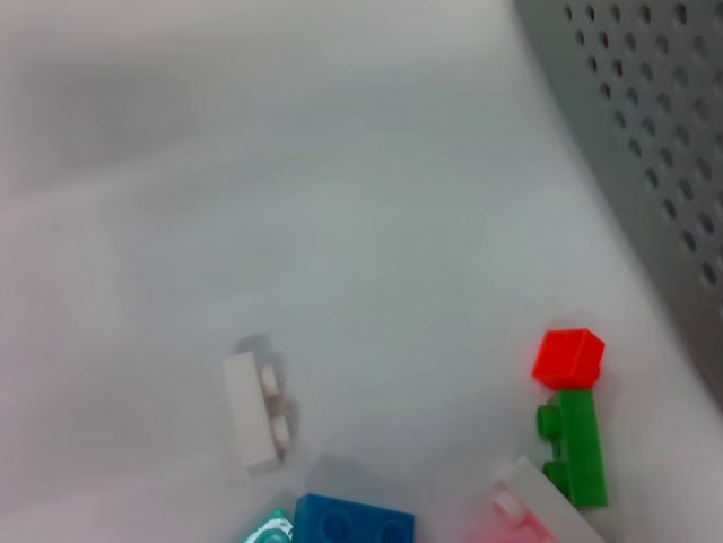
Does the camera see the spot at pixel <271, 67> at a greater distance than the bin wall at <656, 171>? yes
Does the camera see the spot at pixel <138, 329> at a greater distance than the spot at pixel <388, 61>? no
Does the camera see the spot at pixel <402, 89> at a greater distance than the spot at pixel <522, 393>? yes
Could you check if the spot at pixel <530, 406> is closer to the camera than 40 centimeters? yes
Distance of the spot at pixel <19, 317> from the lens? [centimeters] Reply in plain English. Along the camera's viewing axis, the spot at pixel <19, 317> is 21.6 centimeters out.
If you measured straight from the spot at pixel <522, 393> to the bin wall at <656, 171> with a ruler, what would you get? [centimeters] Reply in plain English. Between the spot at pixel <522, 393> and the bin wall at <656, 171>, the distance is 7.4 centimeters.
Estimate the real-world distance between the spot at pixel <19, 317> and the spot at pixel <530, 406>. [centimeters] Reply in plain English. A string stretched from the spot at pixel <19, 317> to the spot at pixel <530, 406> would measure 16.0 centimeters.
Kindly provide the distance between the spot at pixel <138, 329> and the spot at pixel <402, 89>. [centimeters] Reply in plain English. The distance of the spot at pixel <138, 329> from the spot at pixel <402, 89> is about 12.5 centimeters.
